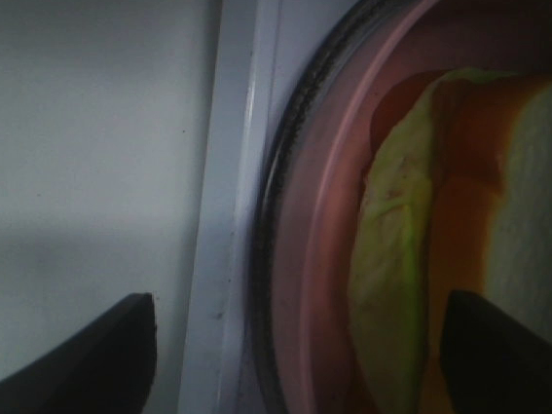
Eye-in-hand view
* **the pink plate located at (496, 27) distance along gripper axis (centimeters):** 10.2
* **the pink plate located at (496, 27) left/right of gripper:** right
